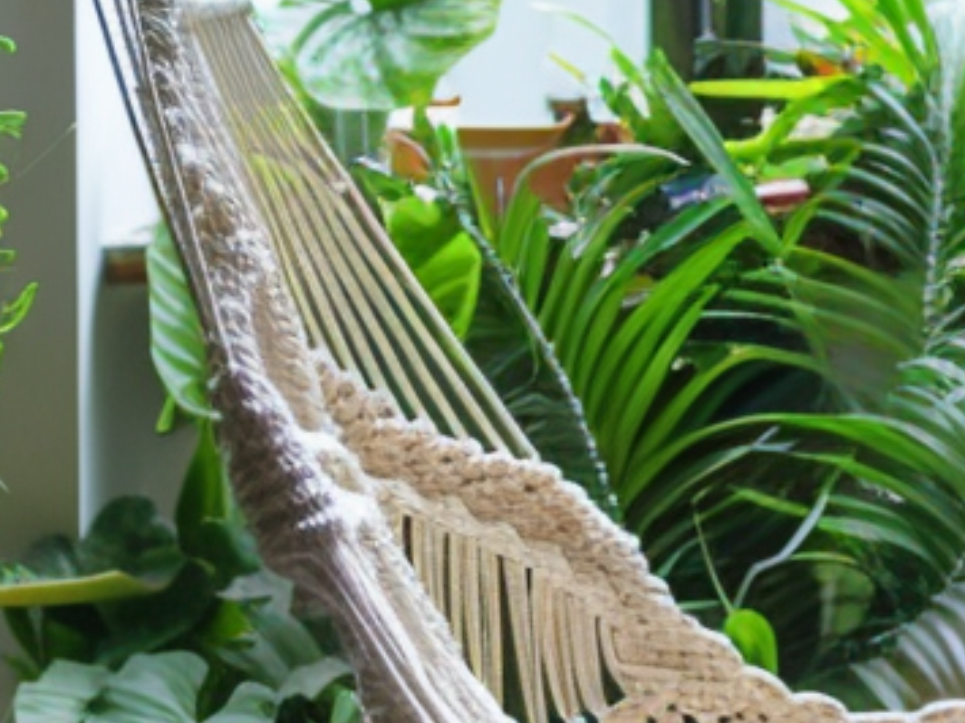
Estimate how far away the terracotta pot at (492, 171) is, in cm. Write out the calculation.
Opposite edges: (385, 132), (620, 142)
Physical size ≈ 21.4 cm
Apparent size = √((620 - 385)² + (142 - 132)²) = 235 px
Focal length ≈ 3170 px
Distance from the camera = focal length · physical size / apparent size = 3170 · 21.4 / 235 = 288.7 cm
